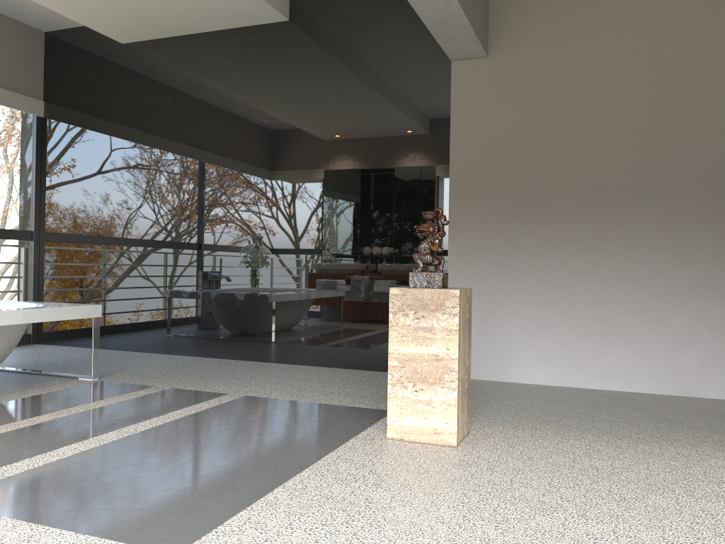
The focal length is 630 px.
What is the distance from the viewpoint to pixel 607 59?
422 centimetres

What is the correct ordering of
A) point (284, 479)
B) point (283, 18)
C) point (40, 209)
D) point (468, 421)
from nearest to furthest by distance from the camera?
point (284, 479)
point (468, 421)
point (283, 18)
point (40, 209)

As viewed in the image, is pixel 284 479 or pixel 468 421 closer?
pixel 284 479

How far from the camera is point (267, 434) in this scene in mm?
2926

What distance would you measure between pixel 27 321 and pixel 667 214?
13.2ft

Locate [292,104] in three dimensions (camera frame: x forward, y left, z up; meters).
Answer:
(5.07, 0.56, 1.30)

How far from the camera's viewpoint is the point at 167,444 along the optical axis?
2734mm

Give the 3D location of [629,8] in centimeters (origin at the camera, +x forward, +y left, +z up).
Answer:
(418, -178, 171)

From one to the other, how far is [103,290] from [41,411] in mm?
2590

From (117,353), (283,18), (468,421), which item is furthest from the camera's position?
(117,353)

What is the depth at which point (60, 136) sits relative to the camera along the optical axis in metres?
5.95

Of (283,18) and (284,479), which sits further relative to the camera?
(283,18)

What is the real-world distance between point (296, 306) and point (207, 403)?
5.18 feet

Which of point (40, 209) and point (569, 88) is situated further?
point (40, 209)

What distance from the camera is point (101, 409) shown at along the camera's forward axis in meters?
3.36

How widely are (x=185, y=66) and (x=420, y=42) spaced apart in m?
2.11

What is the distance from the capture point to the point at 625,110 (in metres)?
4.18

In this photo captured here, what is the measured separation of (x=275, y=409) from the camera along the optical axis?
11.3ft

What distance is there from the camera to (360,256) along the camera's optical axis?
4.85m

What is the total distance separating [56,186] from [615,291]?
5.01 meters

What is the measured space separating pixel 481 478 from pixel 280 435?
3.25ft

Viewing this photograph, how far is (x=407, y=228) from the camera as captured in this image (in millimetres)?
4714

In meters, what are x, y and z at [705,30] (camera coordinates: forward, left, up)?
(4.02, -2.20, 1.51)
